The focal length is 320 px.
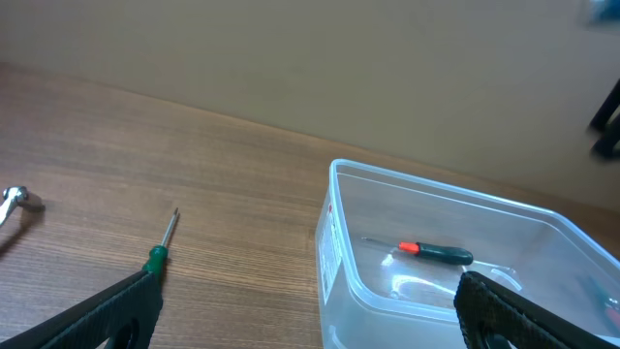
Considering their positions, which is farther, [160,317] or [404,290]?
[404,290]

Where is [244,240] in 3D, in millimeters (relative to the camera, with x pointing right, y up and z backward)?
(-70, -70, -337)

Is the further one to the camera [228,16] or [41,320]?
[228,16]

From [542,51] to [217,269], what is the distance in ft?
2.121

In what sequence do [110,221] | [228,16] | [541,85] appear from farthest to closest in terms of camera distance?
1. [541,85]
2. [228,16]
3. [110,221]

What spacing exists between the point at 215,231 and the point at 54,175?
18.4cm

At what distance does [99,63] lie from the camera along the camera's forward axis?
541mm

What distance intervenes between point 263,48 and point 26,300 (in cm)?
45.7

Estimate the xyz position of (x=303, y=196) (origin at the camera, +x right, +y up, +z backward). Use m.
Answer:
(-0.010, -0.029, -0.440)

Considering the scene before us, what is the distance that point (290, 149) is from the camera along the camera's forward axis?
547mm

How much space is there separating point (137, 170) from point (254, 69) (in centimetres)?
27.6

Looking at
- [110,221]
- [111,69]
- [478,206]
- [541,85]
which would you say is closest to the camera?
[110,221]

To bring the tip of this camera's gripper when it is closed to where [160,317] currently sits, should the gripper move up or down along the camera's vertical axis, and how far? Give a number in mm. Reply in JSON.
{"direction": "down", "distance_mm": 77}

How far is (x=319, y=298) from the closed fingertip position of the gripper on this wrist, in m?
0.221

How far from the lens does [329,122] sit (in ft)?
2.023

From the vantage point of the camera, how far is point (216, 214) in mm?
359

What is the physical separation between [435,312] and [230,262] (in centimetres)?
19.1

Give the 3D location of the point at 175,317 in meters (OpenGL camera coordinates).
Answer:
(-0.106, -0.112, -0.246)

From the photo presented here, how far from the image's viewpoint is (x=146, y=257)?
28.5 centimetres

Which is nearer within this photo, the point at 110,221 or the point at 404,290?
the point at 110,221

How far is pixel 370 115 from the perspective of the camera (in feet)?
2.009

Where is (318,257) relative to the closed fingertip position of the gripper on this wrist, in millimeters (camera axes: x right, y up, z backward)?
(9, -54, -242)

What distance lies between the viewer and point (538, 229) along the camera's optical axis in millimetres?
393

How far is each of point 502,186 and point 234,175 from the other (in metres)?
0.594

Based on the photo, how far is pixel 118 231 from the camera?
30.0 centimetres

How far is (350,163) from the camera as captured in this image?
33.9 cm

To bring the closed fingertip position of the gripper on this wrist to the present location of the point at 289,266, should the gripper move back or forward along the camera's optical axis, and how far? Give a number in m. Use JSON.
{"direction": "forward", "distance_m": 0.230}
